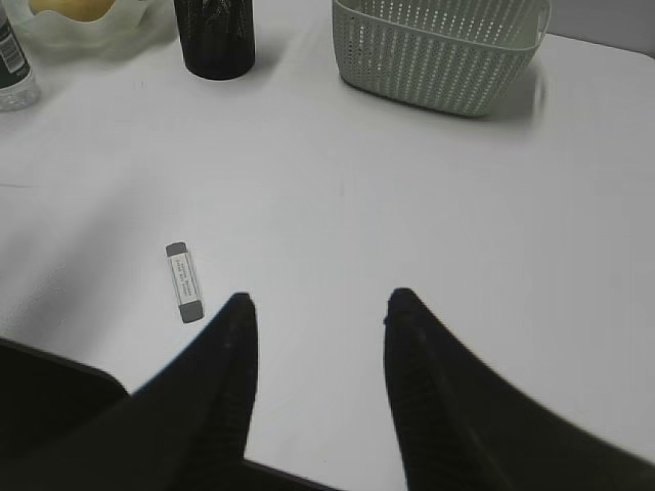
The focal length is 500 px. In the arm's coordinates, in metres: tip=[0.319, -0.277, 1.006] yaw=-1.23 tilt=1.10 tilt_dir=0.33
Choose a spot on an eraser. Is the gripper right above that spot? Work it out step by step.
Eraser: pixel (183, 283)
Where the gripper would land: below the image
Gap right in the image ≈ -0.095 m
Gap up in the image ≈ 0.143 m
Image right, in the arm's axes = (cos(yaw), sin(yaw)) = (cos(-1.23), sin(-1.23)) = (0.334, -0.942)
Image up, in the arm's axes = (-sin(yaw), cos(yaw)) = (0.942, 0.334)
Move = gap right × image right + gap up × image up = -0.095 × (0.334, -0.942) + 0.143 × (0.942, 0.334) = (0.103, 0.137) m
Goal = tip + move = (0.319, -0.277) + (0.103, 0.137) = (0.422, -0.140) m
Length of the move = √(0.103² + 0.137²) = 0.171 m
Lined up (within 0.02 m)? 0.171 ≥ 0.02, so no
